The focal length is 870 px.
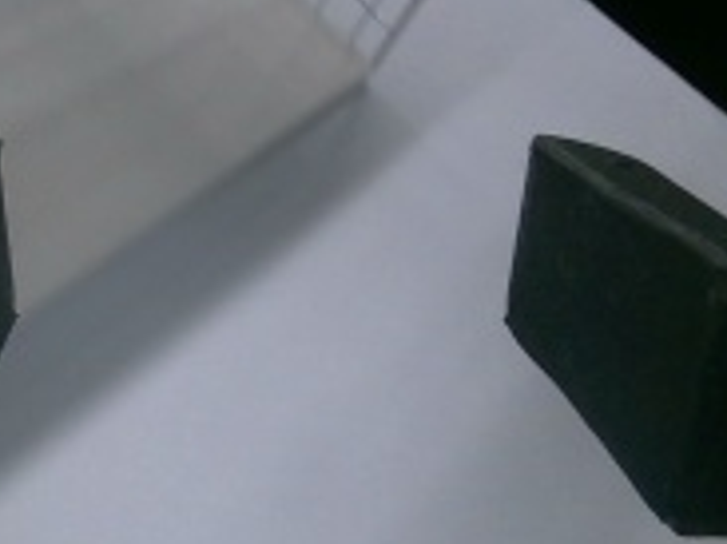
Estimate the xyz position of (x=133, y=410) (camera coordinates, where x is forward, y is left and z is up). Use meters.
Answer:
(0.325, 0.089, -0.053)

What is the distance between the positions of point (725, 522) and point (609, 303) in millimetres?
23

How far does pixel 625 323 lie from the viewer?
0.314 ft

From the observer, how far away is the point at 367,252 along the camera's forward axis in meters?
0.414

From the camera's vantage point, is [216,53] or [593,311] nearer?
[593,311]

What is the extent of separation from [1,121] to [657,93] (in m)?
0.414

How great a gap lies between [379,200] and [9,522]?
23.0cm

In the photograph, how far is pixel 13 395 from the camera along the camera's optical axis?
1.004 ft

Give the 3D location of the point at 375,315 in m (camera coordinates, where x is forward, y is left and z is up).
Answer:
(0.398, -0.004, -0.019)

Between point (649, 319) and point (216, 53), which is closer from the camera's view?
point (649, 319)

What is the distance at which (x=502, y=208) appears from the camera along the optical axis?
0.468m

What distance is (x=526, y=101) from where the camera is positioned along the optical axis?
52.1cm

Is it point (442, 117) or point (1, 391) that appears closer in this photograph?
point (1, 391)

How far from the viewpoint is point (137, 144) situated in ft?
1.202

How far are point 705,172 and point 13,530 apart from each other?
1.466 feet

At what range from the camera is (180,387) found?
1.113 ft

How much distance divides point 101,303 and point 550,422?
208 millimetres

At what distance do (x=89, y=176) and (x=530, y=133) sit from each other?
265mm

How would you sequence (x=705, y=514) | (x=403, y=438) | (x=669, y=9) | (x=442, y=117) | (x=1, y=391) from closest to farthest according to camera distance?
(x=705, y=514) → (x=1, y=391) → (x=403, y=438) → (x=442, y=117) → (x=669, y=9)

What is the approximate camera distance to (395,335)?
39.9cm

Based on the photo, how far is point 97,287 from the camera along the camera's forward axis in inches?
13.45

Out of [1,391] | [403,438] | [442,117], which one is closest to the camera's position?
[1,391]

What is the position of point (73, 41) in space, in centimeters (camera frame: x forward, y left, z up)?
(37.7, 13.3, 10.6)
